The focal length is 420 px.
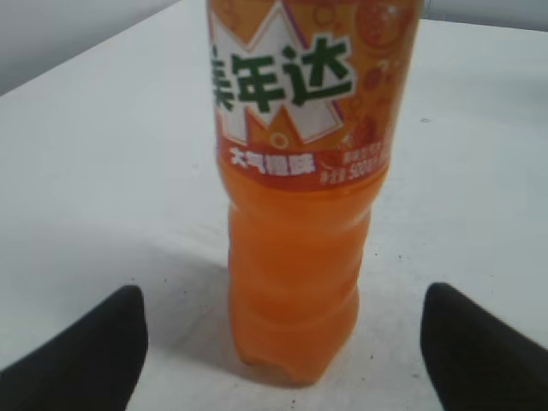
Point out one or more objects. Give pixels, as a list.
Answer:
- smooth label band (300, 95)

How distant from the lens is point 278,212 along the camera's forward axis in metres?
0.132

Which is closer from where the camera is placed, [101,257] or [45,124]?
[101,257]

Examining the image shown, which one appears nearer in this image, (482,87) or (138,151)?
(138,151)

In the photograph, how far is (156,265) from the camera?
0.245 meters

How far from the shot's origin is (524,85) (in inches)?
17.30

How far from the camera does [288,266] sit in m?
0.149

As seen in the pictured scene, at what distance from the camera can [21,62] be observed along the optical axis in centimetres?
44.8

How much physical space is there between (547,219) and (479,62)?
264mm

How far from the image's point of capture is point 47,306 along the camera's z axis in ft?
0.726

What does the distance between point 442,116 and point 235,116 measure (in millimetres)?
319

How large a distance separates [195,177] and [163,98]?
0.437 feet

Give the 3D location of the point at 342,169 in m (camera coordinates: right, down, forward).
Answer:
(0.020, -0.006, 0.119)

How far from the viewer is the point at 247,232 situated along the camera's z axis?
150mm

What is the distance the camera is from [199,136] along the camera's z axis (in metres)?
0.354

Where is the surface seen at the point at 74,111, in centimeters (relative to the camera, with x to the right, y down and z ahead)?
(-18.0, -7.2, 38.3)

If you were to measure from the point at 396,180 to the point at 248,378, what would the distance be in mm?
183

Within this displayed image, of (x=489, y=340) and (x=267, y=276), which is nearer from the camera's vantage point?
(x=489, y=340)
